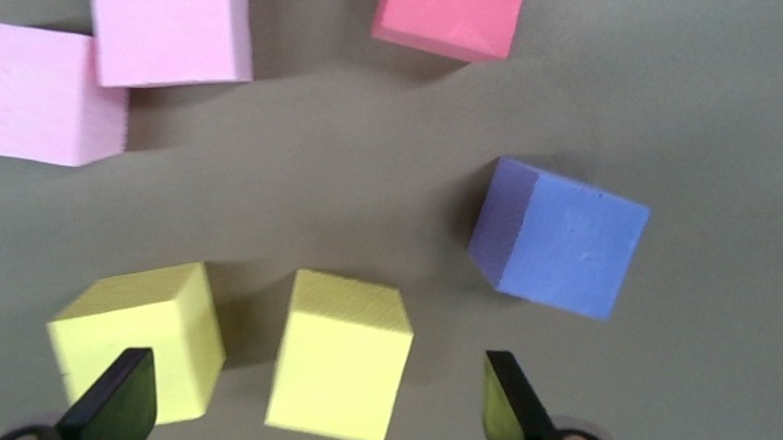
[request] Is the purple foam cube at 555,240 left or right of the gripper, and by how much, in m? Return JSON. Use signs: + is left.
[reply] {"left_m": -0.108}
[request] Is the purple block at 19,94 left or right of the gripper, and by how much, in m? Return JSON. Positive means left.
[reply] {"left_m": 0.139}
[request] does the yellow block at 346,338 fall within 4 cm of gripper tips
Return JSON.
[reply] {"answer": false}
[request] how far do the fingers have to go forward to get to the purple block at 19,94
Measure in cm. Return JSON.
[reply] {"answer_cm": 9.1}
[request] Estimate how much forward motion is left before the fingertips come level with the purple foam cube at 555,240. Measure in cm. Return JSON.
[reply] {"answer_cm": 10.7}
